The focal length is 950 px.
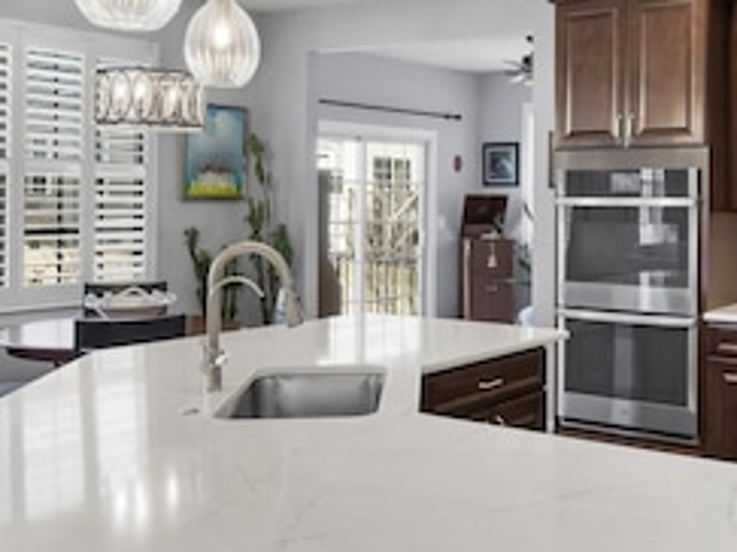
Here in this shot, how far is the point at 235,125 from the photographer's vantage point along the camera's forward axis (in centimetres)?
648

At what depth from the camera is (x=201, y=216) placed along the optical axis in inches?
251

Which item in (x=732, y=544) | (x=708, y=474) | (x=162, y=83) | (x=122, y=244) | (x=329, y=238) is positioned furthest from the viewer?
(x=329, y=238)

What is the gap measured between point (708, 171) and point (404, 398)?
7.69 feet

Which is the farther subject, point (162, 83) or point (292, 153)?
point (292, 153)

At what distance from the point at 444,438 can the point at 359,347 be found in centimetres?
114

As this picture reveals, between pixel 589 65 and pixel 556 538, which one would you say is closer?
pixel 556 538

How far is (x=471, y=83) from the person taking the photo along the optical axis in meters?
8.96

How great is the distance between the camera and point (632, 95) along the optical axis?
168 inches

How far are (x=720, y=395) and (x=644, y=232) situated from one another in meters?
0.82

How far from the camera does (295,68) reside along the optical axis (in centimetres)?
642

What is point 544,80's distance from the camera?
202 inches

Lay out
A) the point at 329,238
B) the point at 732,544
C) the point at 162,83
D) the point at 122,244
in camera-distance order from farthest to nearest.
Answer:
the point at 329,238 → the point at 122,244 → the point at 162,83 → the point at 732,544

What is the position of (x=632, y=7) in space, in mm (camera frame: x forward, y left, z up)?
(4250, -1237, 1259)

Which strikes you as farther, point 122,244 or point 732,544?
point 122,244

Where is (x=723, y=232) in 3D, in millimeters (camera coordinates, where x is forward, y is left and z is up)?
(4235, -1664, 202)

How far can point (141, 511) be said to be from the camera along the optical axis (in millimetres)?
1546

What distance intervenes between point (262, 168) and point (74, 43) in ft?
4.61

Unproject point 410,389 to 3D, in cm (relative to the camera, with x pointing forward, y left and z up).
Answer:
(241, -12, -28)

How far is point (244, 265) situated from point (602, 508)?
17.1 feet

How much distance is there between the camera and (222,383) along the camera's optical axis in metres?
2.50

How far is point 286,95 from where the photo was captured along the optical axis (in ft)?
21.3

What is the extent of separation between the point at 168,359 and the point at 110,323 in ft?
4.13
